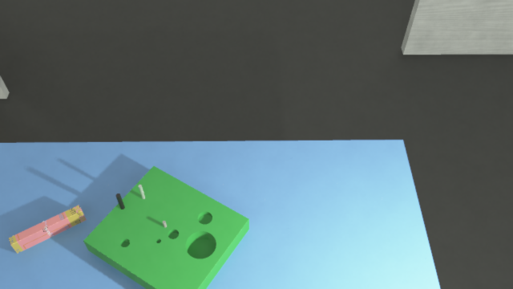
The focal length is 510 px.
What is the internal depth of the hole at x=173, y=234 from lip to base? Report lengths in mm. 12
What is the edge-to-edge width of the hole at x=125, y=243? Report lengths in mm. 16
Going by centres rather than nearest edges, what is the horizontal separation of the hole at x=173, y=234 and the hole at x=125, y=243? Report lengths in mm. 82
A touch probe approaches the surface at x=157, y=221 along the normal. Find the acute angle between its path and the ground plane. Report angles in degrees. 90
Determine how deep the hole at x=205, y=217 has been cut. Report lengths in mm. 10
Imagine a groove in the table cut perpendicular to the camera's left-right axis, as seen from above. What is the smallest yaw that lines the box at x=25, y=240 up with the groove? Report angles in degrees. 57
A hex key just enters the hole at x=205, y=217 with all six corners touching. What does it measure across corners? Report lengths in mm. 26
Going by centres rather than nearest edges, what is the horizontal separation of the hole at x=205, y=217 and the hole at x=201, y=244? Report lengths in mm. 53
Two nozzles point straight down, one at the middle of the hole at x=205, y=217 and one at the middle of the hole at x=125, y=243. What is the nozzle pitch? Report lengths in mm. 142
